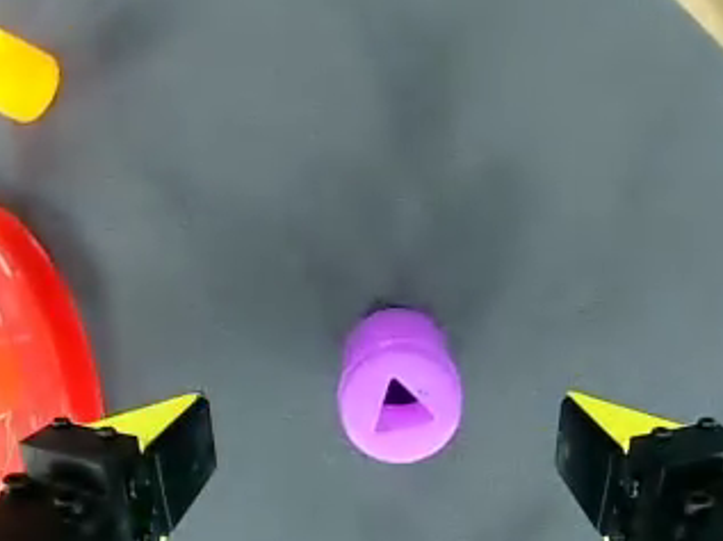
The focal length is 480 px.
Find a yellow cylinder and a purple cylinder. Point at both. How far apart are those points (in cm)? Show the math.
Yellow cylinder: pixel (10, 90), depth ≈ 13.8 cm
Purple cylinder: pixel (400, 396), depth ≈ 11.9 cm
Offset in the image plane ≈ 18.4 cm
Depth offset = 13.8 − 11.9 = 1.9 cm
Straight-line distance = √(offset in the image plane² + depth offset²) = √(18.4² + 1.9²) = 18.5 cm
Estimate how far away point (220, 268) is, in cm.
16.4
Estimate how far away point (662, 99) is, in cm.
16.8
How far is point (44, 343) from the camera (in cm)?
14.3
